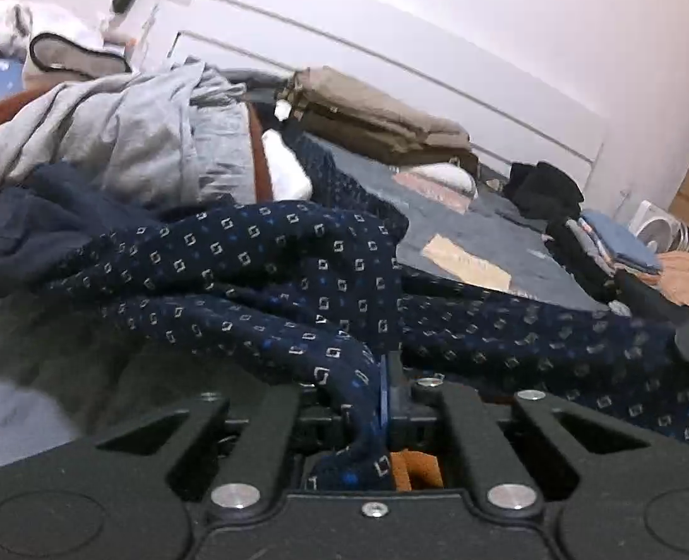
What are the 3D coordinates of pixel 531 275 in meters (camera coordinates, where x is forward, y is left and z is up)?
(1.044, -0.436, 0.006)

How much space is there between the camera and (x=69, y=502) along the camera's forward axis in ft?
0.183

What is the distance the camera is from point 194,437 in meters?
0.080

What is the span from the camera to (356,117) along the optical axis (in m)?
1.358

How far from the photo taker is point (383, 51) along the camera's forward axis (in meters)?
1.572

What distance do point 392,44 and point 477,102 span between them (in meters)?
0.393

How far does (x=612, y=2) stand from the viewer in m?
1.481

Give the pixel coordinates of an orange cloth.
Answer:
(413, 468)

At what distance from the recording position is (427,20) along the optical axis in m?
1.552

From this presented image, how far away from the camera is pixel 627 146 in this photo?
176.8 centimetres

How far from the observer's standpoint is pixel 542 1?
1.504 m

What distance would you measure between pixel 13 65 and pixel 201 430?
0.972m

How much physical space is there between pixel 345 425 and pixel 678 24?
2365mm

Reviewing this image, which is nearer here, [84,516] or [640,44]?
[84,516]

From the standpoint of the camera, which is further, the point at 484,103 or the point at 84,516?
the point at 484,103

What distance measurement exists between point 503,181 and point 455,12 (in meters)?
0.694

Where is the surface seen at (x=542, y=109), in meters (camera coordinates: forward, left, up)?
(1.672, -0.787, 0.672)

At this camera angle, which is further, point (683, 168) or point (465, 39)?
point (683, 168)

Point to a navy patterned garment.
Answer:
(249, 272)
